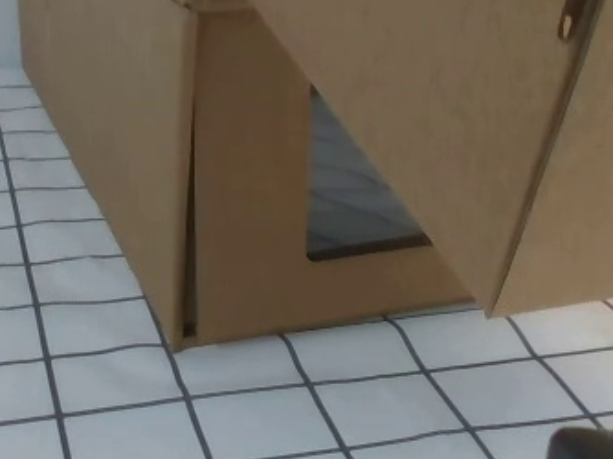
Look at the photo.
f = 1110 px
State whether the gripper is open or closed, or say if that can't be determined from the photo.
Can't tell; the jaws aren't clearly visible.

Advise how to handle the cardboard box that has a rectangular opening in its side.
Gently, without crushing the cardboard.

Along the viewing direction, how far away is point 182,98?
399mm

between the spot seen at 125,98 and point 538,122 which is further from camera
The spot seen at 125,98

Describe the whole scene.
Brown cardboard structures stand on a white surface marked with a grid of dark lines. One has a rectangular opening in its side, partly hidden by a cardboard piece in front of it. A small part of a dark object shows at the bottom right corner.

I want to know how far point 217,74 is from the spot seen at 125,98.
89mm

